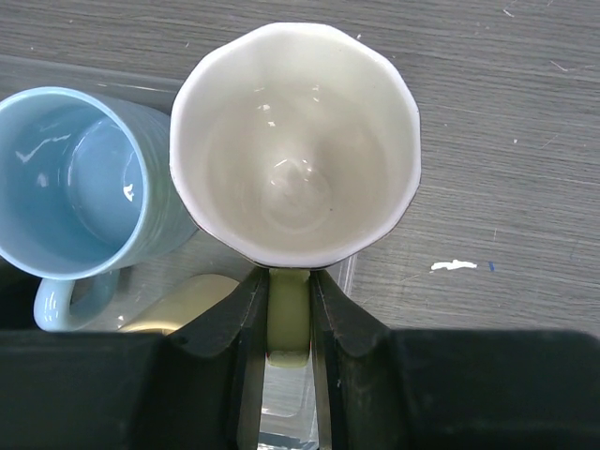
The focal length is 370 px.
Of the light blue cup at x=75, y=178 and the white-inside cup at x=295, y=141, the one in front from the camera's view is the white-inside cup.
